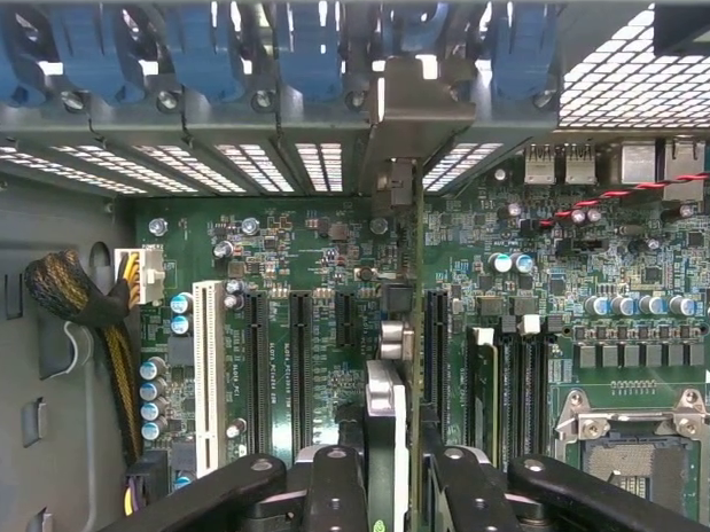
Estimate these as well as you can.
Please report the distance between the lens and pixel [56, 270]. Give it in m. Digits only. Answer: 0.140
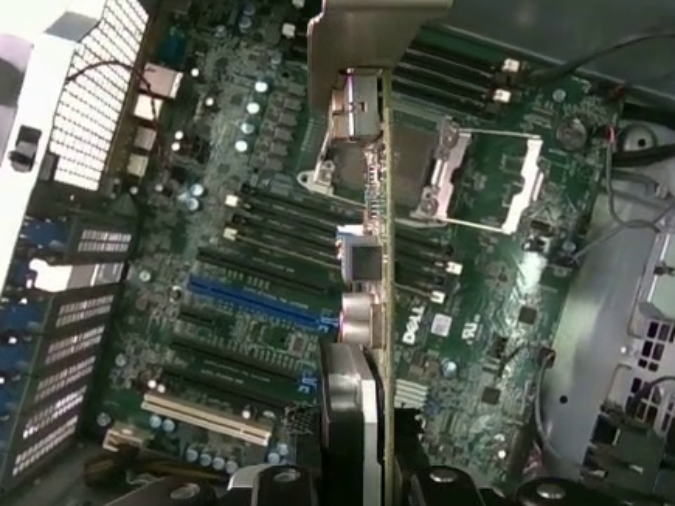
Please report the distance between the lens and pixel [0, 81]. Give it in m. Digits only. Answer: 0.402
